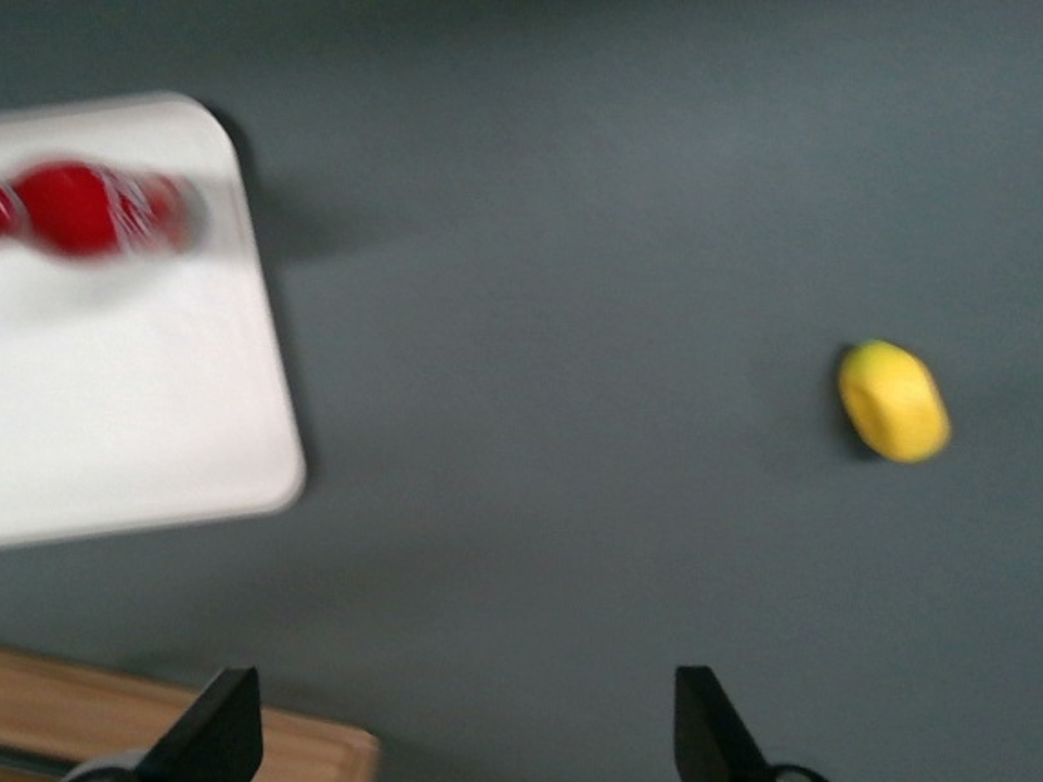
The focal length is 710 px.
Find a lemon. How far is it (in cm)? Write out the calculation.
Position in the image: (890, 397)
Opposite edges: (866, 342), (920, 460)
Size in pixels = sqrt((920 - 866)**2 + (460 - 342)**2) = 130 px
Physical size ~ 8.3 cm
Depth = focal length * physical size / size in pixels = 710 * 8.3 / 130 = 45.3 cm
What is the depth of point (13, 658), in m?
0.52
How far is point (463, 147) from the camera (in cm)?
43.1
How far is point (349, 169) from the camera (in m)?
0.43
